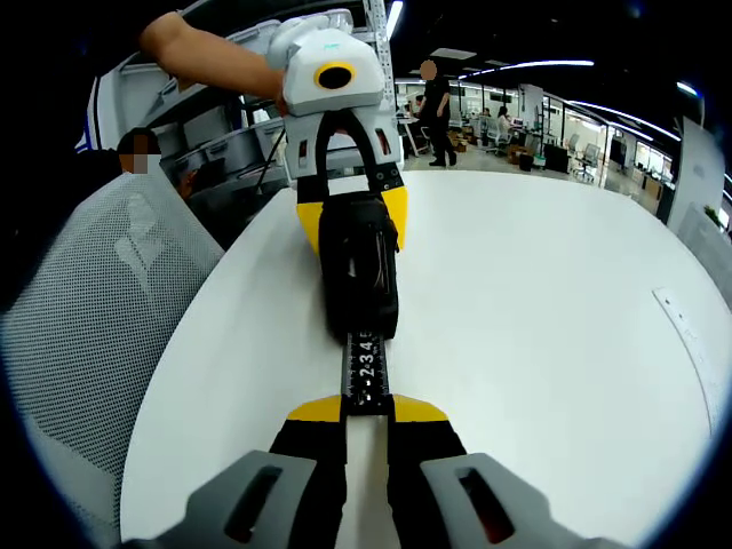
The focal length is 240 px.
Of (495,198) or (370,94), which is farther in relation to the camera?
(495,198)

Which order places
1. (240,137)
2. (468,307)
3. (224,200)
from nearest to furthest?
1. (468,307)
2. (240,137)
3. (224,200)

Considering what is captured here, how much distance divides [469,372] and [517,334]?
0.052m

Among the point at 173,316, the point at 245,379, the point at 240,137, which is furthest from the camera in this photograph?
the point at 240,137

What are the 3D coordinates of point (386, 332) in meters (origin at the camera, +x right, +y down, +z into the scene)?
(0.010, 0.033, 0.158)

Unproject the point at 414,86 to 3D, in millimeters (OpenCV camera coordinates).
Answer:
(1043, -4658, 4278)

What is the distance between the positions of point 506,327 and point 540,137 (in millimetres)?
5065

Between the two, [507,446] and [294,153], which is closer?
[507,446]

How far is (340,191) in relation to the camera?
17.17 inches

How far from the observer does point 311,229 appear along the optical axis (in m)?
0.172

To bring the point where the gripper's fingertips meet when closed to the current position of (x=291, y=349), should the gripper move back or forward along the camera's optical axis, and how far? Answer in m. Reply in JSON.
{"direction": "forward", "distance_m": 0.042}

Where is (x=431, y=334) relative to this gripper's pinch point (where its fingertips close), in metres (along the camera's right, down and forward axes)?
(0.040, -0.024, 0.041)

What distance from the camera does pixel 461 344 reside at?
15.6 centimetres

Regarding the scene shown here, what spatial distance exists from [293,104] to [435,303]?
0.193 m

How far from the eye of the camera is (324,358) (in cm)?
16.0

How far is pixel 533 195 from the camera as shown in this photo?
373 mm

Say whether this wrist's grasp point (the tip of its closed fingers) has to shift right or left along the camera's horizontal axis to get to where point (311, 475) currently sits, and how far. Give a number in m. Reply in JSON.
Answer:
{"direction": "left", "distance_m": 0.020}

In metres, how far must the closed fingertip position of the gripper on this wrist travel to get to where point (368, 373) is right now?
0.012

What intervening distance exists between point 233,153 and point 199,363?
1301 millimetres

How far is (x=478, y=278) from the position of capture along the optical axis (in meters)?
0.207

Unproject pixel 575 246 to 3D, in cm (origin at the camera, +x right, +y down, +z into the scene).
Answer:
(27.3, -4.8, 23.4)

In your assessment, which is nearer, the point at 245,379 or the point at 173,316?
the point at 245,379

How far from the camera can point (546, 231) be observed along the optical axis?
10.43 inches

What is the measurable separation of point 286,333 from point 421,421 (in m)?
0.133

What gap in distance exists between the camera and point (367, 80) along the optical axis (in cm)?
13.7

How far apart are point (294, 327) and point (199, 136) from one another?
2.246m

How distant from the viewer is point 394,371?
0.147 metres
